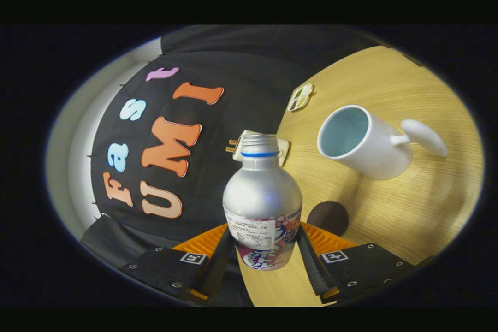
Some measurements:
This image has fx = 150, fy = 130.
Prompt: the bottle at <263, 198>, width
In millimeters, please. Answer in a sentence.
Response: To fit around the bottle at <263, 198>, the fingers should spread 56 mm.

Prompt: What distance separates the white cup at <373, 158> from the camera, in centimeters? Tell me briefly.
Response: The depth of the white cup at <373, 158> is 10.8 cm.

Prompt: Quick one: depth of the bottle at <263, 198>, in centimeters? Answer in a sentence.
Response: From the viewpoint of this photo, the bottle at <263, 198> is 9.2 cm away.

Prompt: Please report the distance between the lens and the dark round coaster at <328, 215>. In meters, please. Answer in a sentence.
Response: The dark round coaster at <328, 215> has a depth from the camera of 0.228 m.

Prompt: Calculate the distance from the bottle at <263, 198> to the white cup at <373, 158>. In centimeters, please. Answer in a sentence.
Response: The bottle at <263, 198> and the white cup at <373, 158> are 10.8 cm apart.

